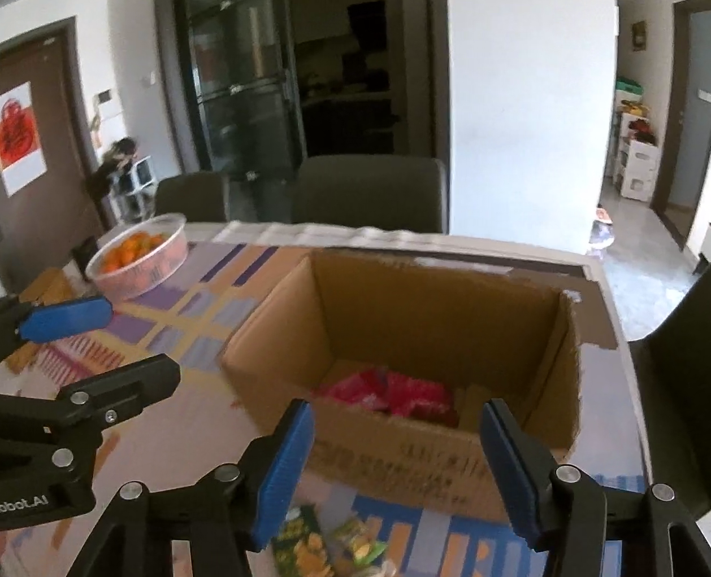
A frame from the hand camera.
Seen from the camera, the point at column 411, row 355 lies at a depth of 0.35 m.
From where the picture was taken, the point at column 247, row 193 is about 1.93 m away.
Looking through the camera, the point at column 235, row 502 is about 0.06 m away.
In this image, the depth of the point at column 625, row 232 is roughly 2.03 m.
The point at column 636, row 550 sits 0.04 m from the camera.
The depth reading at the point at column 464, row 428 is 0.30 m.
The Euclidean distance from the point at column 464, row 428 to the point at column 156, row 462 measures 0.34 m.
